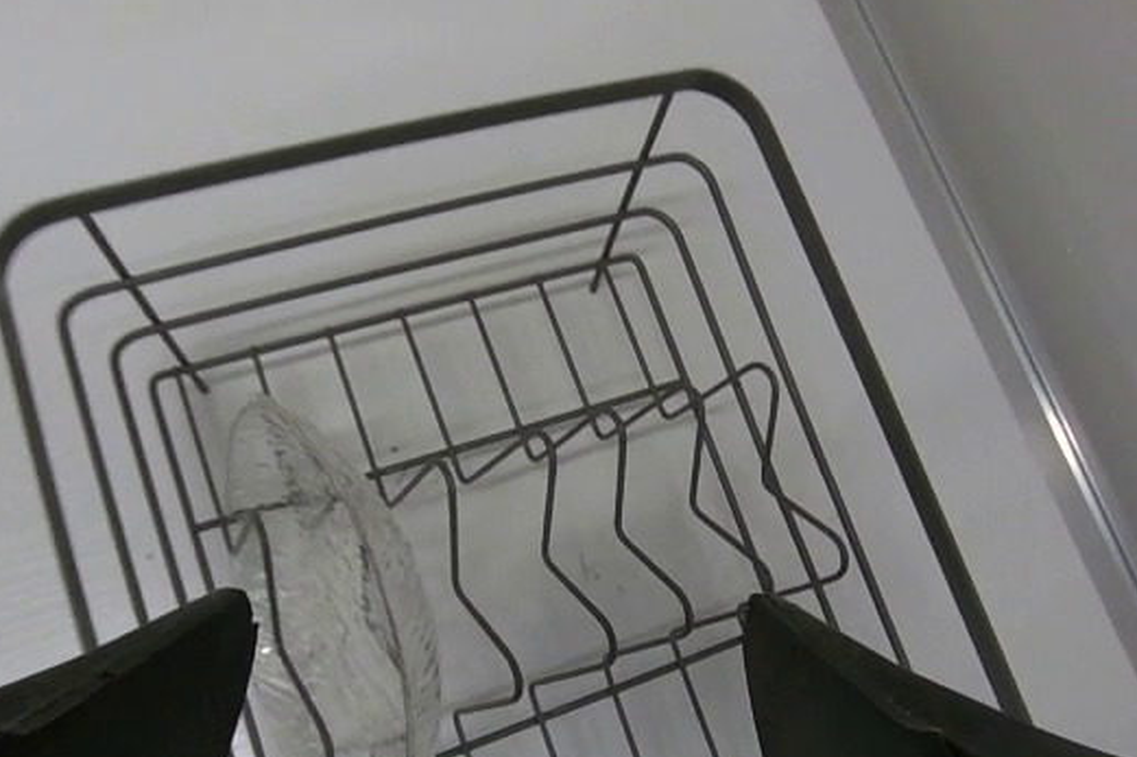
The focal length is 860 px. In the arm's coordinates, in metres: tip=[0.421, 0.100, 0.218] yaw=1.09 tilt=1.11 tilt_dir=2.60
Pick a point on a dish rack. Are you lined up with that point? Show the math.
Dish rack: pixel (463, 129)
Spot straight below the gripper: (447, 668)
Error right in the picture: about -0.005 m
Error up in the picture: about 0.162 m
Picture right, in the arm's axes = (cos(yaw), sin(yaw)) = (cos(1.09), sin(1.09)) = (0.462, 0.887)
Picture up, in the arm's axes = (-sin(yaw), cos(yaw)) = (-0.887, 0.462)
Move = error right * picture right + error up * picture up = -0.005 * (0.462, 0.887) + 0.162 * (-0.887, 0.462) = (-0.146, 0.070) m
New position = tip + move = (0.421, 0.100) + (-0.146, 0.070) = (0.275, 0.170) m
Length of the move = sqrt((-0.146)^2 + 0.070^2) = 0.162 m
Lined up (within 0.02 m)? 0.162 >= 0.02, so no
